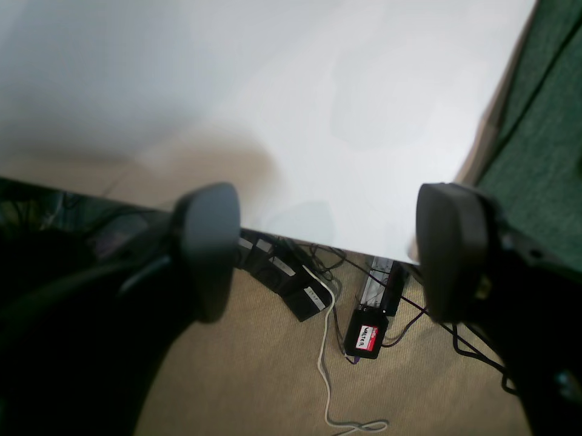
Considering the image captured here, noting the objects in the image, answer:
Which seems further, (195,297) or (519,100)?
(519,100)

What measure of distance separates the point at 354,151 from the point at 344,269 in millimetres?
862

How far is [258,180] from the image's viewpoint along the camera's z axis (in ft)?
0.543

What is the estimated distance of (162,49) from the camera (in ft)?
0.509

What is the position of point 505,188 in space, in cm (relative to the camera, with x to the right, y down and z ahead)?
(11.4, -1.6, 16.2)

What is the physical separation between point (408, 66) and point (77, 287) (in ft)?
0.516

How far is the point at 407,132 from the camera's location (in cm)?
16.1

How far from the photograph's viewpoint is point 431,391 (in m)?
1.086

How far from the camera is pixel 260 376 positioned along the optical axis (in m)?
1.064

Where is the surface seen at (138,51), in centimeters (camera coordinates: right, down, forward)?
(-6.6, -7.4, 15.5)

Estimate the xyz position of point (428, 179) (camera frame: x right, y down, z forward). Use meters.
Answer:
(0.073, -0.020, 0.166)

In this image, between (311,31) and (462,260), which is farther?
(311,31)

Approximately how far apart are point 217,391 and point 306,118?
1.114 m

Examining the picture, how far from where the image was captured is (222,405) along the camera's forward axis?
1.081 m

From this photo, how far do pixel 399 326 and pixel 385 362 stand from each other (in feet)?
0.438

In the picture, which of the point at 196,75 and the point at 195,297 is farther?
the point at 196,75

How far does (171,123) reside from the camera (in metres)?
0.161

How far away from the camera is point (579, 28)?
0.148m

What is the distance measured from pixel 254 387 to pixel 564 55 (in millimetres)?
1141

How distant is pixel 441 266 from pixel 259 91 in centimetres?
11.8

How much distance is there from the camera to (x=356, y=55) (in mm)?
154
